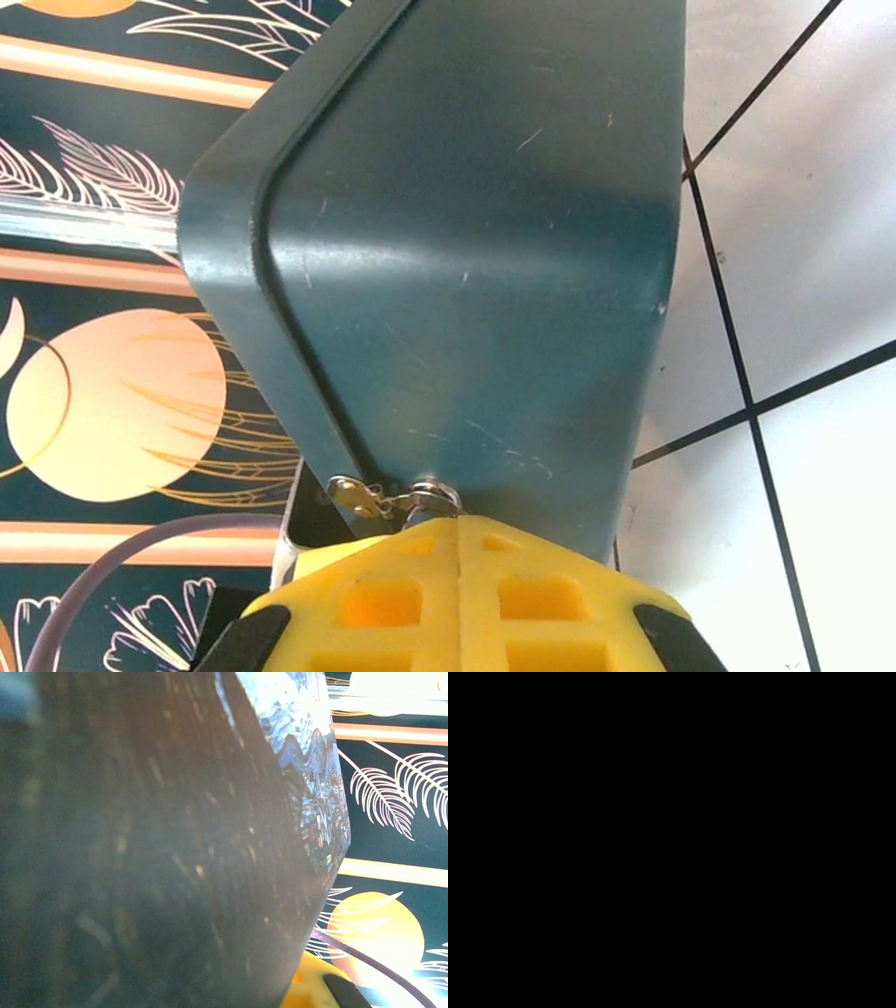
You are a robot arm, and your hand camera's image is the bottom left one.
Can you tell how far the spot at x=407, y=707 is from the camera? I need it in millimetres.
696 mm

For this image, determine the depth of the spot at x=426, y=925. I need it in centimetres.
66 cm

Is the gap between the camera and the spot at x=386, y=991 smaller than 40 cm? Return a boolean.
false

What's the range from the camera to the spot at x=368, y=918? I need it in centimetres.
68 cm

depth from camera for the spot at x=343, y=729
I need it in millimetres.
721 mm

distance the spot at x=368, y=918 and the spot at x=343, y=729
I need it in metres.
0.49 m

